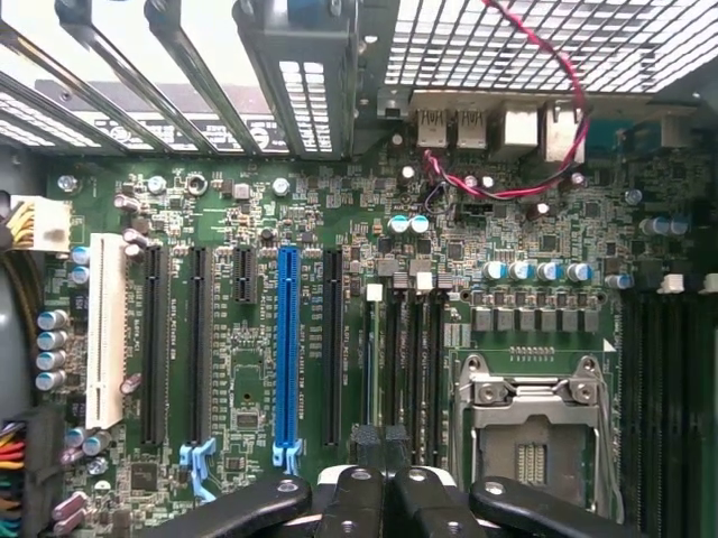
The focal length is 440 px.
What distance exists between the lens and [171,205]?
21.0 cm

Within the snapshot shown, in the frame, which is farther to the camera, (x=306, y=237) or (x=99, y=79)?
(x=306, y=237)

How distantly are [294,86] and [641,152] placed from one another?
0.171 metres

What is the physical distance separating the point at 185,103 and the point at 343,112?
0.178 feet

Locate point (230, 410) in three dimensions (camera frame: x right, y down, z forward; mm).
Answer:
(-61, 65, 209)

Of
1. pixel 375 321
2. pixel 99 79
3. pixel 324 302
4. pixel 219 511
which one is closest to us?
pixel 219 511

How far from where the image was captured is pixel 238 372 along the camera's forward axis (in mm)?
210

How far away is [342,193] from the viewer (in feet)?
0.699

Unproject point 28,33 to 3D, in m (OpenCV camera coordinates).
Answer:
(-0.081, -0.059, 0.107)

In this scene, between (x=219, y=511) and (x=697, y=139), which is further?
(x=697, y=139)

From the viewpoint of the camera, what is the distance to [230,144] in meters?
0.194

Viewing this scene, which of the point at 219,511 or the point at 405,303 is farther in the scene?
the point at 405,303

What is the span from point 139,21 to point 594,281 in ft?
0.693

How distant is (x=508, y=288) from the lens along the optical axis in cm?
21.4

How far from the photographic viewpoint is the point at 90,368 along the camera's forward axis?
192 mm

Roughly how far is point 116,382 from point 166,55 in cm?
14.9

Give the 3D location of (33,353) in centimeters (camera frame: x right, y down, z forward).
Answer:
(-15.1, 3.7, 20.3)

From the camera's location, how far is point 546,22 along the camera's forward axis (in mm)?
131

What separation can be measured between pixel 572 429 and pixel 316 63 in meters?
0.198

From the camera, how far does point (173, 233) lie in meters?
0.209

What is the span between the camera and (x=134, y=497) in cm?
20.7

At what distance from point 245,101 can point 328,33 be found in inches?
2.17

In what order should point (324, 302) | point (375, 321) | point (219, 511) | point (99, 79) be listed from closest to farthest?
point (219, 511)
point (99, 79)
point (375, 321)
point (324, 302)
